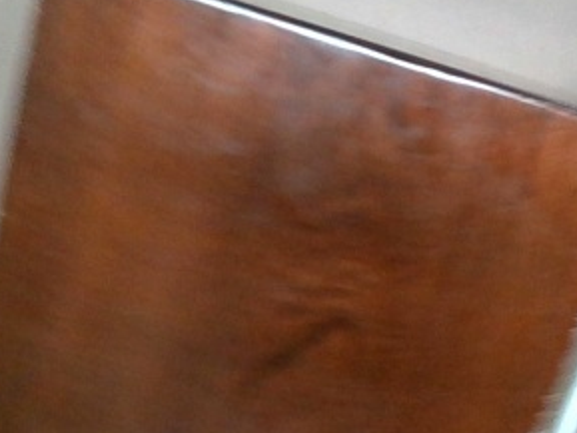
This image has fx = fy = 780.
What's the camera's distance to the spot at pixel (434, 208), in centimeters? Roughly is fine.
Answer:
32cm
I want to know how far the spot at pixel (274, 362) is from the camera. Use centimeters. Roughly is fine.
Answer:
34cm
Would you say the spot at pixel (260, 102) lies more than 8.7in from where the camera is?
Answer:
yes
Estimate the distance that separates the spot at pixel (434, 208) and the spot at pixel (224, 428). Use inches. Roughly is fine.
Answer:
5in
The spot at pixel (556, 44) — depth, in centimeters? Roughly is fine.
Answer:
49cm
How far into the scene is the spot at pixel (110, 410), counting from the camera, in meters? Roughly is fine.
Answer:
0.36m
